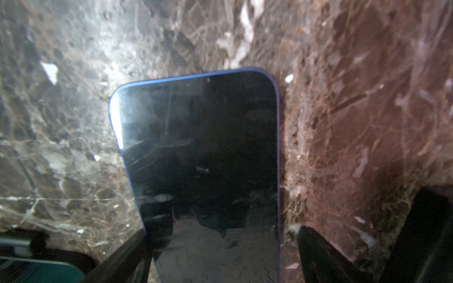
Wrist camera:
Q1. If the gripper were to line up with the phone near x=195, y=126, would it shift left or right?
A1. Left.

